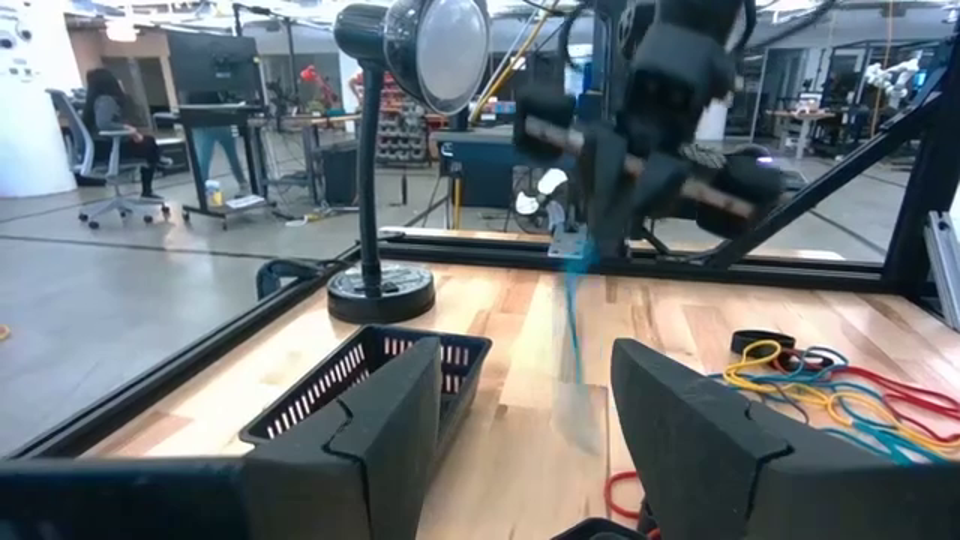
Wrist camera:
Query: Which direction in the image, down or up, should the black slotted bin near (375,345) be moved toward the desk lamp near (422,38)?
Result: up
Query: In the frame, are the jaws right or left of the black slotted bin near (375,345)?
Result: right
Query: What's the horizontal direction, as seen in this image, that the desk lamp near (422,38) should be moved to line up with the gripper?
Result: right
